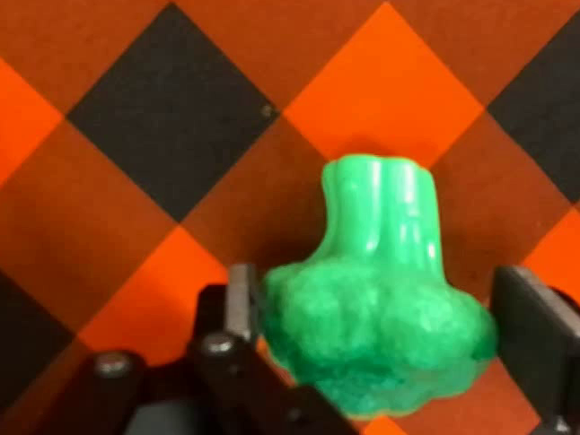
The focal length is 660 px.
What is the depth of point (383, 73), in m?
0.176
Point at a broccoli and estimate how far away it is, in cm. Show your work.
Location: (382, 286)
Opposite edges: (325, 204), (413, 413)
Apparent size = √((413 − 325)² + (413 − 204)²) = 227 px
Real size ≈ 5.3 cm
Distance from the camera = focal length × real size / apparent size = 660 × 5.3 / 227 = 15.4 cm
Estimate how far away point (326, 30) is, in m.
0.173
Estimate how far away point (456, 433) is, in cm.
19.6
